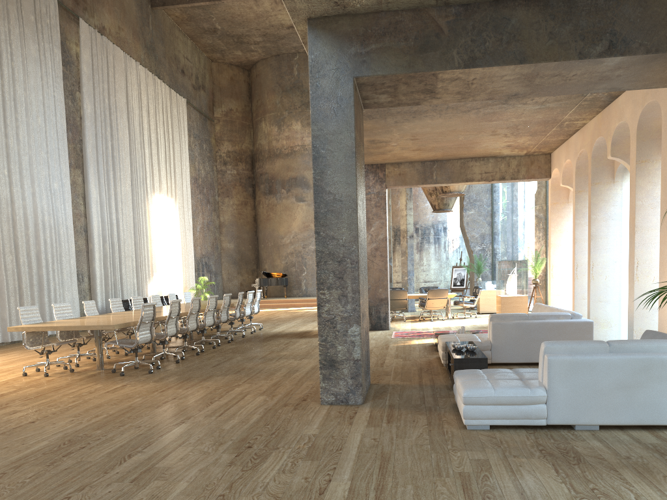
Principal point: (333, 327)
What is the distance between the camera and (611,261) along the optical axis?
10.0m

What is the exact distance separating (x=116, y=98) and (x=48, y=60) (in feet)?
11.3

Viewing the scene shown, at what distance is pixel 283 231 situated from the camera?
27.3 m

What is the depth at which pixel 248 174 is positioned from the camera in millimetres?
28521

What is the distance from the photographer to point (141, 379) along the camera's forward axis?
7.81m

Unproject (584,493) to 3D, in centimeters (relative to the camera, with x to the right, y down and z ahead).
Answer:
(149, 99, 340)

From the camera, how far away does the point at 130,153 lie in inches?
734

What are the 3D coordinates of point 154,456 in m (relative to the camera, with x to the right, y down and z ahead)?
(-1.37, 0.99, 4.40)

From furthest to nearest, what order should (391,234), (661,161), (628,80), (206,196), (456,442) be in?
(206,196)
(391,234)
(661,161)
(628,80)
(456,442)

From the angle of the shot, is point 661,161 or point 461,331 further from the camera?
point 461,331

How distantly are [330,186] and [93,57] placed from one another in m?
14.3

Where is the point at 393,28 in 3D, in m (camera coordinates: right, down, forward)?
(0.58, -2.87, 5.51)

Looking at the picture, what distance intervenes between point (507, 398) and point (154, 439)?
2975 millimetres

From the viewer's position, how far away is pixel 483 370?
18.3 ft

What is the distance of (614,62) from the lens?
214 inches

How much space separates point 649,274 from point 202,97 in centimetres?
2268

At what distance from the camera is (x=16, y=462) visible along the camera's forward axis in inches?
171

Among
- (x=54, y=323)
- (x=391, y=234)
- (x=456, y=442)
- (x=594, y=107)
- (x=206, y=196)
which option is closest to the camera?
(x=456, y=442)

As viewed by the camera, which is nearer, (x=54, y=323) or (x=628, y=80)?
(x=628, y=80)

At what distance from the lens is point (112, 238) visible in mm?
17367

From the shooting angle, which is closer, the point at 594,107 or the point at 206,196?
the point at 594,107

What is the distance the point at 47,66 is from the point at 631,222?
13.9m

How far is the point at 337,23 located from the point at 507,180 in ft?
27.0
